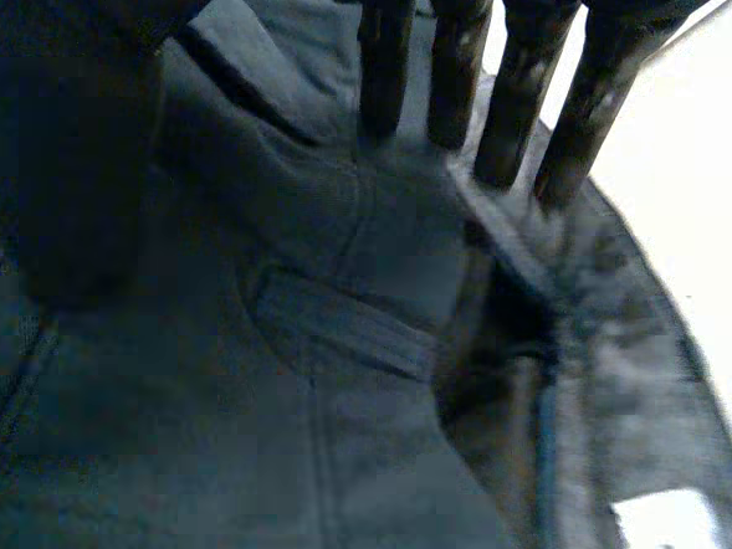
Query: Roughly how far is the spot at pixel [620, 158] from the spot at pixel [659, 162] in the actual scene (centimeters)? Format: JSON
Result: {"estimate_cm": 5.6}
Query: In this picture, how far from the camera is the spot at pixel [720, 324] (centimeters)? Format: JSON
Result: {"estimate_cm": 51.6}
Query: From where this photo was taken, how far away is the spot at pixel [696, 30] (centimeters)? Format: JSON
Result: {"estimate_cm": 67.7}
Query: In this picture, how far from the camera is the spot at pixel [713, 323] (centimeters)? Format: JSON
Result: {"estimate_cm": 52.0}
